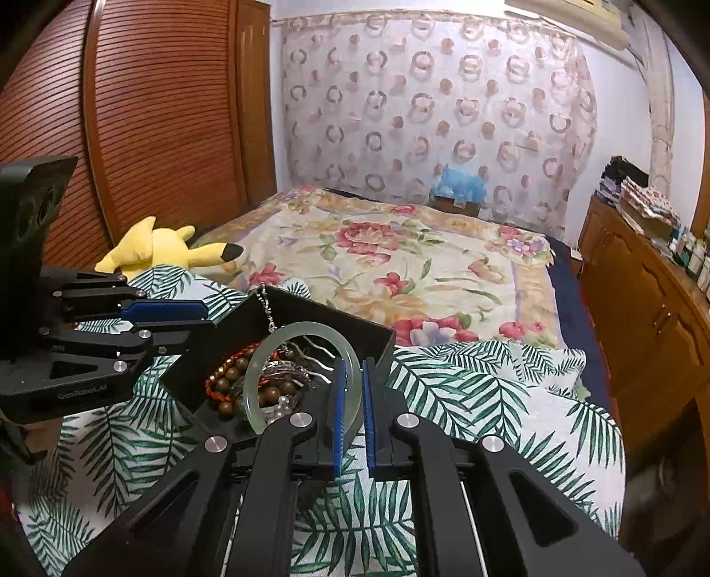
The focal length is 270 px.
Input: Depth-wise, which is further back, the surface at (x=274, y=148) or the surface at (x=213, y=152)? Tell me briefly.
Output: The surface at (x=274, y=148), I'd say.
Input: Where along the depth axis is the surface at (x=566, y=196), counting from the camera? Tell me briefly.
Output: Looks like 4.4 ft.
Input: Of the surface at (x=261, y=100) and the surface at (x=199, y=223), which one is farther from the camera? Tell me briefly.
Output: The surface at (x=261, y=100) is the more distant one.
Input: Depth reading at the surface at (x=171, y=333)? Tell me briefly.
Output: 0.4 ft from the camera.
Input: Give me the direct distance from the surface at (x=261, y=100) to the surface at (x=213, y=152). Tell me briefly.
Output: Approximately 3.5 ft.
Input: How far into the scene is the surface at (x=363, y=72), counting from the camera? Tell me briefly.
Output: About 4.6 ft from the camera.
